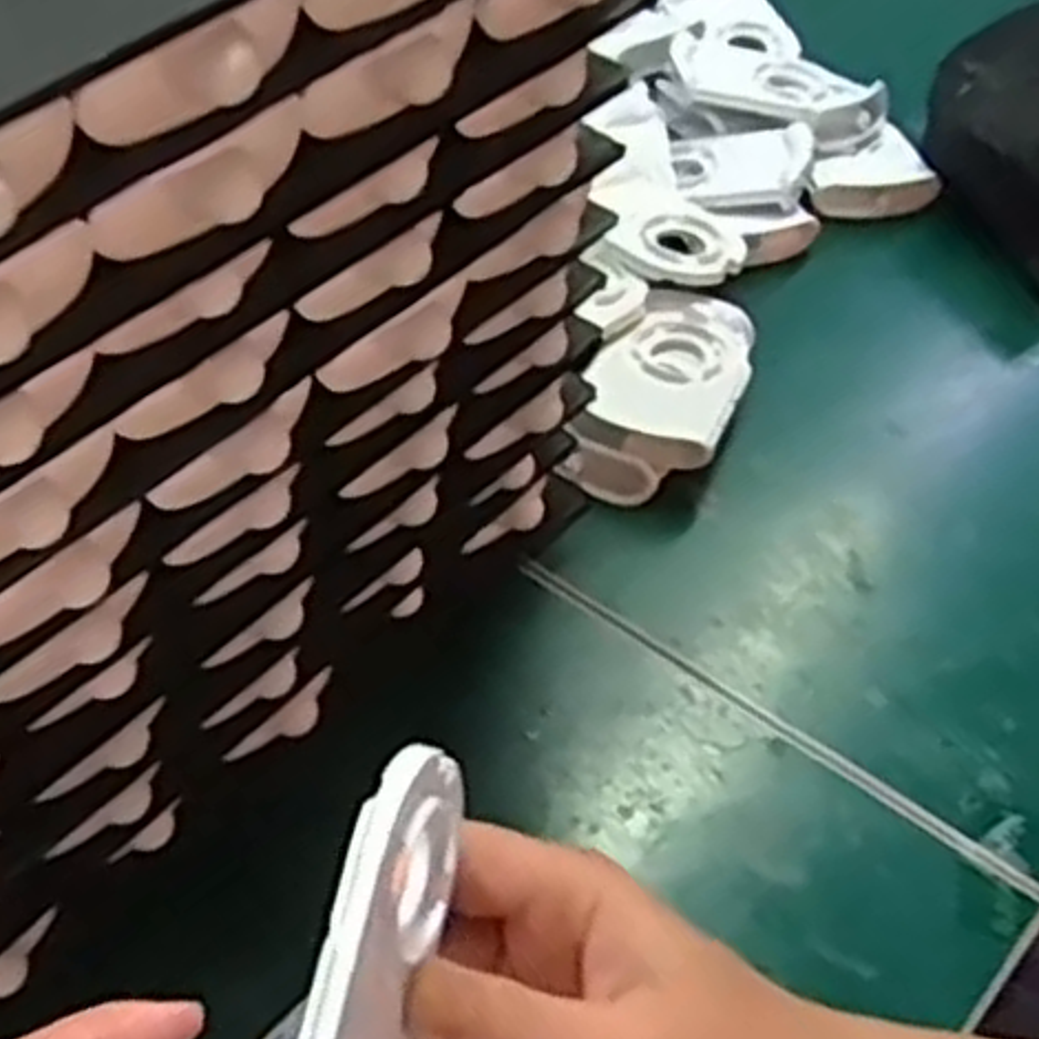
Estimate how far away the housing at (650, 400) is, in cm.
53.8
